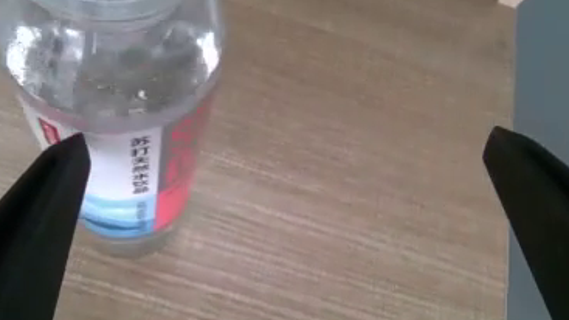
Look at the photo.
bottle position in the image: (109, 67)
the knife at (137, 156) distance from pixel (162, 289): knife not found
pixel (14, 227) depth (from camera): 81 millimetres
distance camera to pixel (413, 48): 340 millimetres
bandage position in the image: not found
